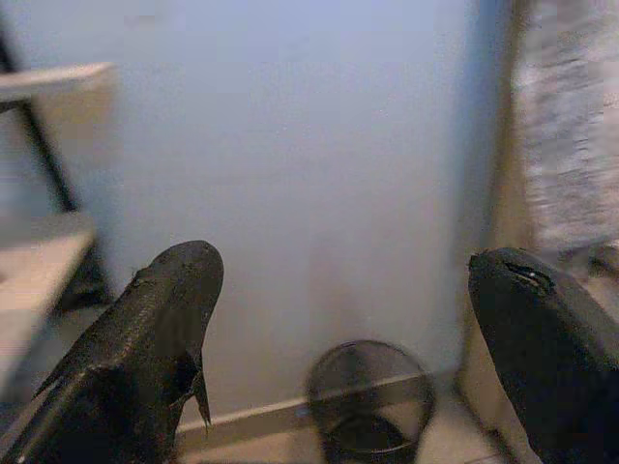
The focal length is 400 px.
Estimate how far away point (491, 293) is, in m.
0.087
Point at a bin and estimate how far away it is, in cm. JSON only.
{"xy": [372, 401], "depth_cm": 94.6}
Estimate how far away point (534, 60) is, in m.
0.554
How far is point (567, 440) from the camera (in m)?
0.067
